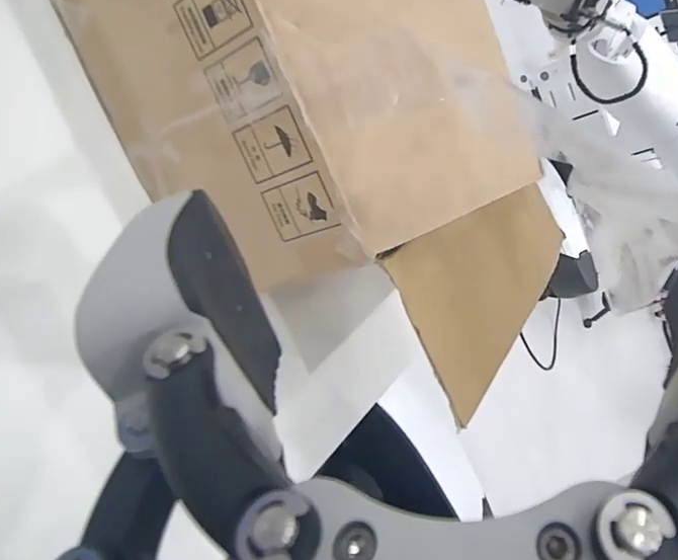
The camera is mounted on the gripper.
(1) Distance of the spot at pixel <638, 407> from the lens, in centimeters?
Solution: 316.1 centimeters
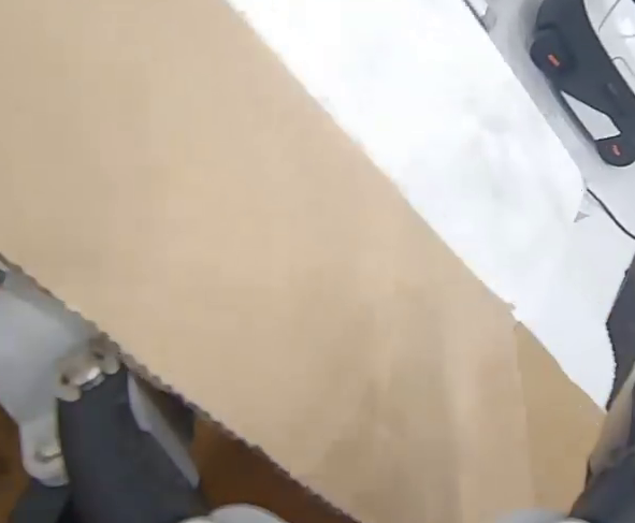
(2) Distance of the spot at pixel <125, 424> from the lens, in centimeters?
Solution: 7.6 centimeters
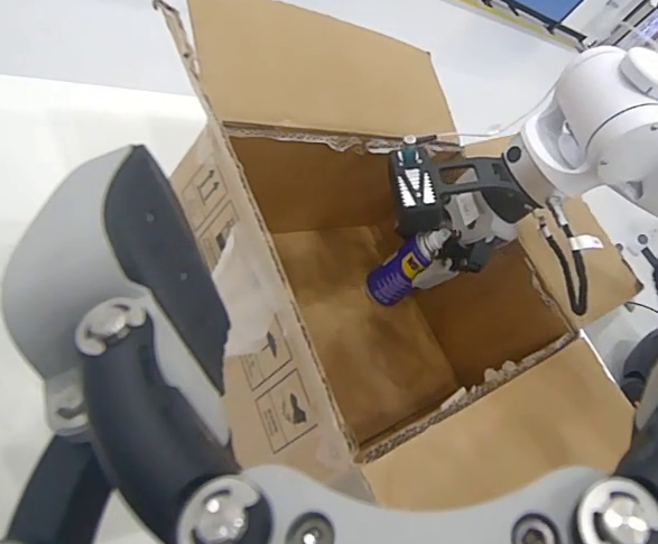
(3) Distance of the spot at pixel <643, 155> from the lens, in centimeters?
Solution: 35.7 centimeters
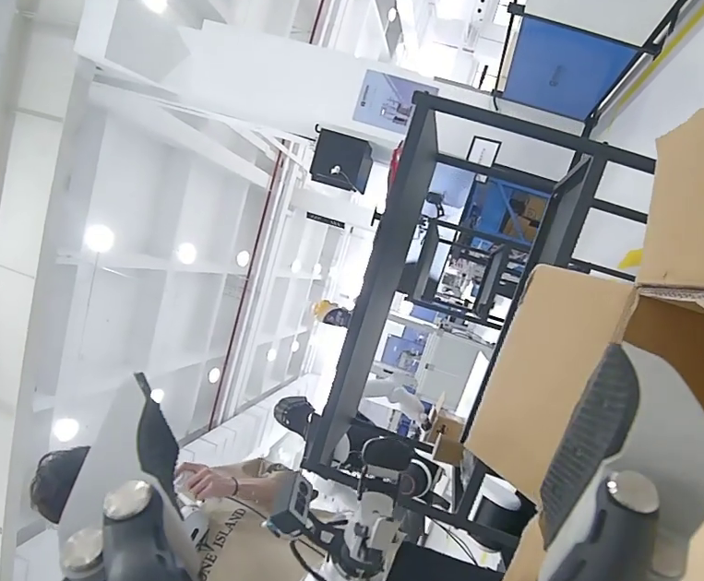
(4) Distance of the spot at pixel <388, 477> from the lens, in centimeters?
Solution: 51.5 centimeters
